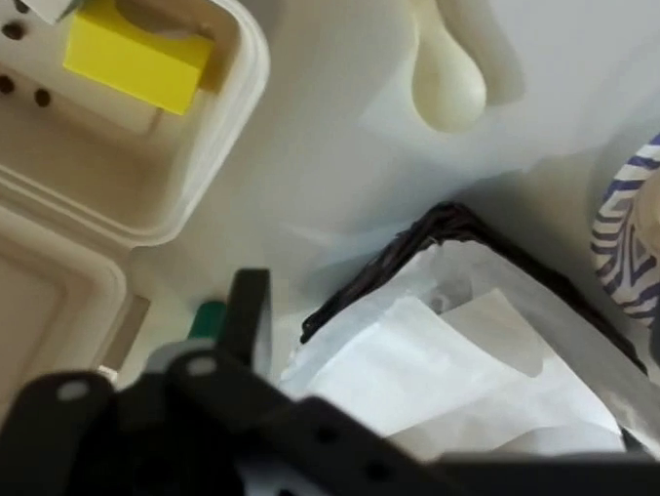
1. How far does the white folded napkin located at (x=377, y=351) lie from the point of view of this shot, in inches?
The camera is separated from the white folded napkin located at (x=377, y=351) by 13.2in.
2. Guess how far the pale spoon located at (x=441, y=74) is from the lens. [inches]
The pale spoon located at (x=441, y=74) is at a depth of 13.6in.
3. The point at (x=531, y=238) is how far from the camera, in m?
Relative to the camera, the point at (x=531, y=238) sits at a depth of 0.406m.
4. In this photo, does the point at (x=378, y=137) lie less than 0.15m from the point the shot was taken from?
no
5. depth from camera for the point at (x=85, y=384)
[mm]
Along the camera's viewing axis, the point at (x=85, y=384) is 110mm out.
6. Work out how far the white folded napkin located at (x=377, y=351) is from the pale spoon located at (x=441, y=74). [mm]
Going straight from the white folded napkin located at (x=377, y=351) to the pale spoon located at (x=441, y=74) covers 137mm.
